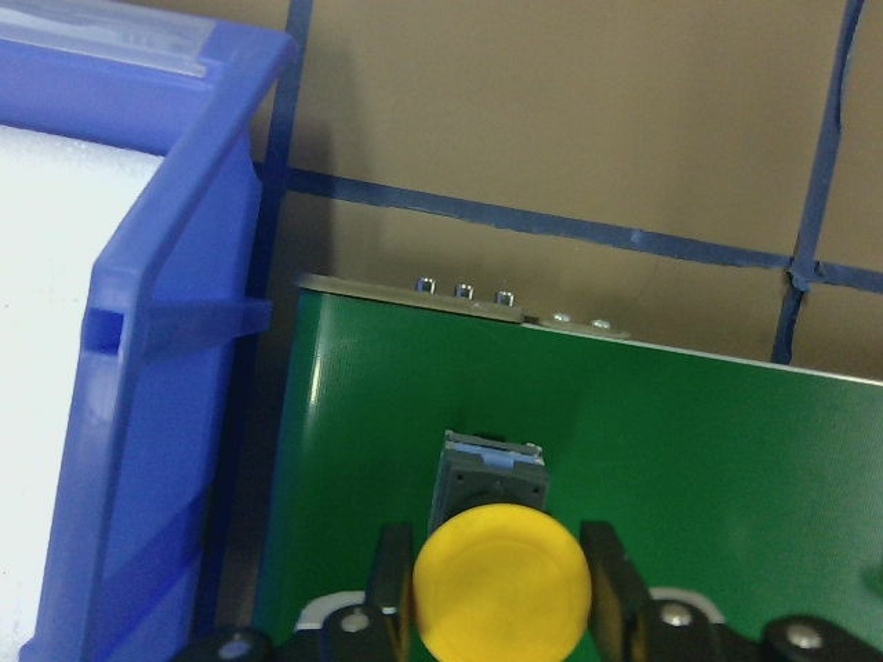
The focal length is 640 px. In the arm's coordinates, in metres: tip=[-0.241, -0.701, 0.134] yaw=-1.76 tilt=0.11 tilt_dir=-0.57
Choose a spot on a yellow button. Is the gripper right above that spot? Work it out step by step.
Yellow button: pixel (501, 573)
Where the gripper would land: (494, 562)
Gap right in the image ≈ -0.001 m
Gap up in the image ≈ 0.003 m
Image right, in the arm's axes = (cos(yaw), sin(yaw)) = (cos(-1.76), sin(-1.76)) = (-0.188, -0.982)
Image up, in the arm's axes = (-sin(yaw), cos(yaw)) = (0.982, -0.188)
Move = gap right × image right + gap up × image up = -0.001 × (-0.188, -0.982) + 0.003 × (0.982, -0.188) = (0.003, 0.000) m
Goal = tip + move = (-0.241, -0.701) + (0.003, 0.000) = (-0.238, -0.701) m
Distance to move = √(0.003² + 0.000²) = 0.003 m
Lined up (within 0.02 m)? 0.003 < 0.02, so yes
